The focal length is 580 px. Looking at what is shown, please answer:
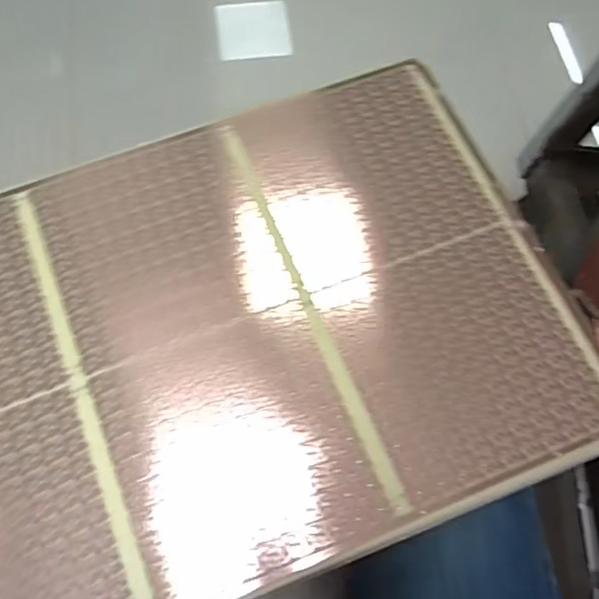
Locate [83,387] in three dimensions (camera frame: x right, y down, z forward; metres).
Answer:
(-0.151, 0.062, 0.389)

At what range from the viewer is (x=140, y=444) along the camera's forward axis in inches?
14.94

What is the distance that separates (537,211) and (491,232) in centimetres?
36.5

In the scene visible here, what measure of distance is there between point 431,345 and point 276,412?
0.397ft

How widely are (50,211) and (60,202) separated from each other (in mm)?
11

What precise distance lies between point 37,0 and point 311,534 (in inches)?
47.86

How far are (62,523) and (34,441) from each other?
0.191 ft

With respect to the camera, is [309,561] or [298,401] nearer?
[309,561]

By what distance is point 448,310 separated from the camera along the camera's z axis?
1.419ft

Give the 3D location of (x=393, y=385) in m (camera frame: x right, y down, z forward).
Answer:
(0.064, 0.061, 0.413)

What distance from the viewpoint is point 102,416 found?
0.383m

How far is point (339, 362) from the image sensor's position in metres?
0.414

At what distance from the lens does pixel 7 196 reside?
439 millimetres

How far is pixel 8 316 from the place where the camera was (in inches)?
15.77

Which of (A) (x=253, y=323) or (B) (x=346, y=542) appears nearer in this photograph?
(B) (x=346, y=542)

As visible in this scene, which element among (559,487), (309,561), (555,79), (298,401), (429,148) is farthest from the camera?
(555,79)

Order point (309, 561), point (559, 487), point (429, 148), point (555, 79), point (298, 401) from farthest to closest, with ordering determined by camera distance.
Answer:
point (555, 79) → point (559, 487) → point (429, 148) → point (298, 401) → point (309, 561)

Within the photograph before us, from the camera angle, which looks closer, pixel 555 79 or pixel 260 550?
pixel 260 550

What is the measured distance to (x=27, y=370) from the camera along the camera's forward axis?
0.389 metres

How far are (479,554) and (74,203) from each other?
15.31 inches

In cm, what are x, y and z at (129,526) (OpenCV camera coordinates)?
(-11.0, 14.7, 36.0)

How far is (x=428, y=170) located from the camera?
477 millimetres

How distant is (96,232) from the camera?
43.0 centimetres
